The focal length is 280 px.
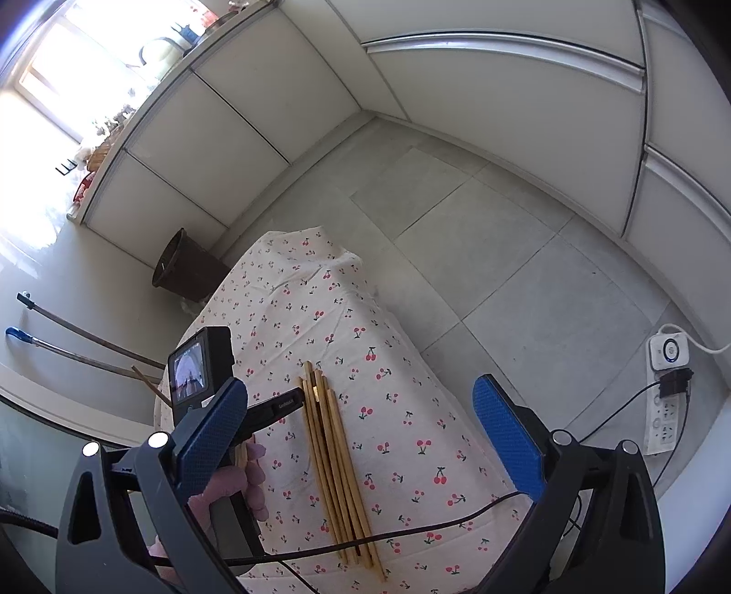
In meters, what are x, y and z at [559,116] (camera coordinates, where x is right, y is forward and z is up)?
(0.306, 0.279, 0.285)

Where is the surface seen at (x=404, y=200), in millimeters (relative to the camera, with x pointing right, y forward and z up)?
(124, 764, 291)

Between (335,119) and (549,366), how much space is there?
116.4cm

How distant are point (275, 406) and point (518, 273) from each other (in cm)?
51.1

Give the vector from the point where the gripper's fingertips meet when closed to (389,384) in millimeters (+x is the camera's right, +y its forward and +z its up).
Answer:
(28, 155, -49)

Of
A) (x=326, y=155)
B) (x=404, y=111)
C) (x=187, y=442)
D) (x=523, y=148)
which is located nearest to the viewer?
(x=187, y=442)

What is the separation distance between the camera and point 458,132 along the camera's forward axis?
60.3 cm

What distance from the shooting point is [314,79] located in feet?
2.77

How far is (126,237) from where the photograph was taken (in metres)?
0.91

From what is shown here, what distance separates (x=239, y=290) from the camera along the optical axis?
511 millimetres

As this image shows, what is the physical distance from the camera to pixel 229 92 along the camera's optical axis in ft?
2.45

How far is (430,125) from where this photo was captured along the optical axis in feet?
2.29

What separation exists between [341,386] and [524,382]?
333 mm

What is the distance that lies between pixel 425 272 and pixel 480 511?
51.8cm

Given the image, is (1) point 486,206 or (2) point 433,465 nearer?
(2) point 433,465

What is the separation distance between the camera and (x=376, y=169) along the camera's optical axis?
903 mm

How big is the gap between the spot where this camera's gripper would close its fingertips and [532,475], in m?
0.09

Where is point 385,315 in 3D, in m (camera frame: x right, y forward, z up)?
(0.035, 0.395, -0.019)

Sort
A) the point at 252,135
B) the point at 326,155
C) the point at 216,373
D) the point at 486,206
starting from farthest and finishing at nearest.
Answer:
1. the point at 326,155
2. the point at 252,135
3. the point at 486,206
4. the point at 216,373

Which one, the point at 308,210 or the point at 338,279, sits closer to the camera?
the point at 338,279

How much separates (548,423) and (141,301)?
1348 millimetres

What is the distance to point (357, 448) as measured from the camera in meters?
0.27

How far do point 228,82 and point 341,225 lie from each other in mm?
727

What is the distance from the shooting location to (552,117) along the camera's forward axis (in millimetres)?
295

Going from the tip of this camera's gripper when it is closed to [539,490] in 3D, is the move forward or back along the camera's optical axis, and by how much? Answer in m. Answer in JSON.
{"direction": "back", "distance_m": 0.076}

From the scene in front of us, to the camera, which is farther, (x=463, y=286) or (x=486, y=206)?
(x=486, y=206)

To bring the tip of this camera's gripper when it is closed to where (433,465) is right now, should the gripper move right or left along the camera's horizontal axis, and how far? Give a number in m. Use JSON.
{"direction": "right", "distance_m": 0.066}
